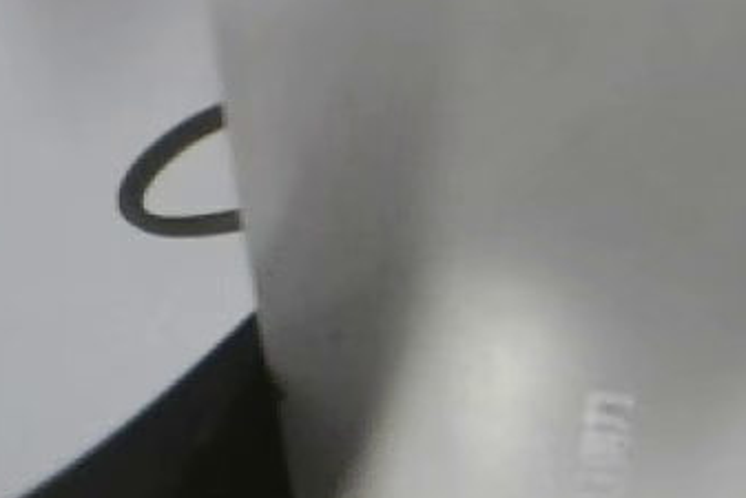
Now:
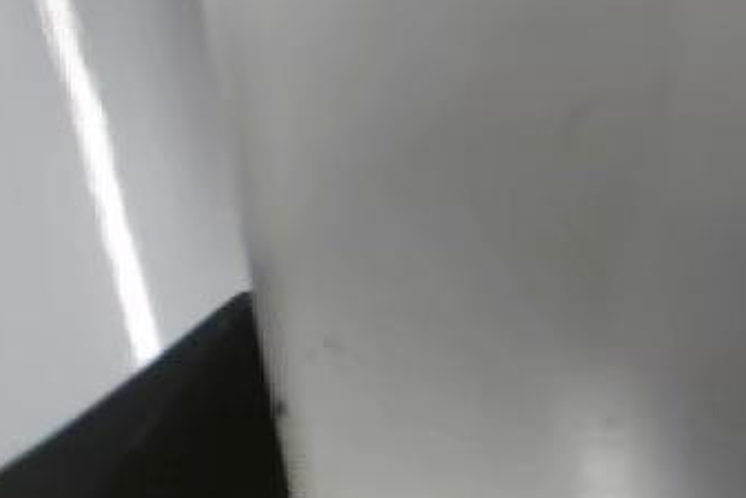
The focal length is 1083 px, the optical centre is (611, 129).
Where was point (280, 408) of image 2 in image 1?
on the gripper
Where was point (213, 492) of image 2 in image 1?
on the gripper
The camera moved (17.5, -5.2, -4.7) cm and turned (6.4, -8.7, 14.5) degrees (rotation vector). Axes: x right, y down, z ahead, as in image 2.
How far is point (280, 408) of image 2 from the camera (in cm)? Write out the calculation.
Match in image 1: it moves with the camera, so can't triangulate
Depth ≈ 10.7 cm
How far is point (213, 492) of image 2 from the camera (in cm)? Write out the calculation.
Match in image 1: it moves with the camera, so can't triangulate
Depth ≈ 9.6 cm
